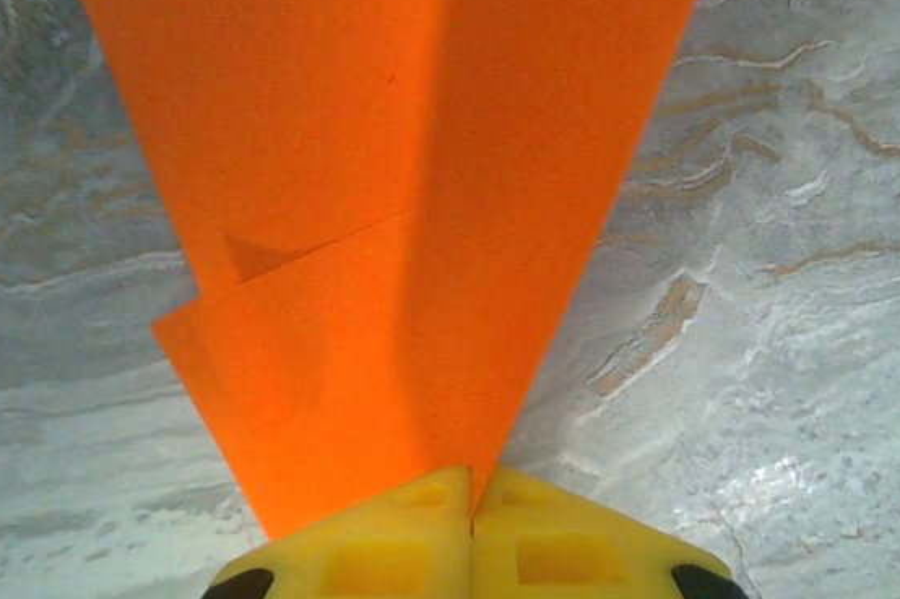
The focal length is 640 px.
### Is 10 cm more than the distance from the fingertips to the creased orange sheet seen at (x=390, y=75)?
yes

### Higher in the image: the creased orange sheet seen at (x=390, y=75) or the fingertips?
the creased orange sheet seen at (x=390, y=75)

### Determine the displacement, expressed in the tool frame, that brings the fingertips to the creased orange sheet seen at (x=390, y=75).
1.2 cm left / 5.5 cm up / 3.1 cm forward

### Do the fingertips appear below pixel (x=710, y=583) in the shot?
no

